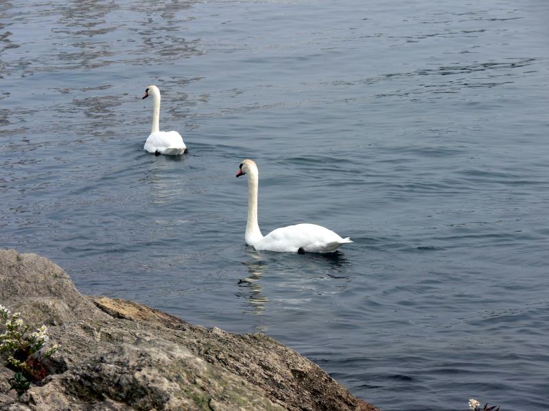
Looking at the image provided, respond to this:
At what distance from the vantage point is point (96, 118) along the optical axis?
117 feet

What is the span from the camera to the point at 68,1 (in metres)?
66.9

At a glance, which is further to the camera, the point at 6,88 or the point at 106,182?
the point at 6,88

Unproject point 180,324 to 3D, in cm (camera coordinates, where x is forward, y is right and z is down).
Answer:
(1044, -65, 82)

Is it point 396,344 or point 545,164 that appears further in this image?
point 545,164

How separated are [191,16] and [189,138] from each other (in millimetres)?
26089

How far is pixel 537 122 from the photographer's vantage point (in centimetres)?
3307

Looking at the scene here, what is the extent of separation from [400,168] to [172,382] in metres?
21.8

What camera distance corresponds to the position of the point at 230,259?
68.9 ft

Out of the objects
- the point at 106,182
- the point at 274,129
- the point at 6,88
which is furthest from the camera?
the point at 6,88

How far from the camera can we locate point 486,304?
1715cm

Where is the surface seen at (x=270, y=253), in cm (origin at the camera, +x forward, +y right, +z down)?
(2157, -6, 68)

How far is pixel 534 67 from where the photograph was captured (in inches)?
1634

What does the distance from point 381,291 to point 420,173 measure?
9302mm

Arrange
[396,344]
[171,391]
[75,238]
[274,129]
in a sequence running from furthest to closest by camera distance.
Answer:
[274,129], [75,238], [396,344], [171,391]

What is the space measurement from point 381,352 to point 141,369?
8456 millimetres

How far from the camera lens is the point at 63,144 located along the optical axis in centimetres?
3166

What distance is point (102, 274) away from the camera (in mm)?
19165

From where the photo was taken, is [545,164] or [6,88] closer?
[545,164]

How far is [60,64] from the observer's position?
46525 mm

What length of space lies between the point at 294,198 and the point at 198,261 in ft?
18.5

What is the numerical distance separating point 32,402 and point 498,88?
3320 centimetres

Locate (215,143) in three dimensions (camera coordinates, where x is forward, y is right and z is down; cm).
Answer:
(3182, -125, -131)
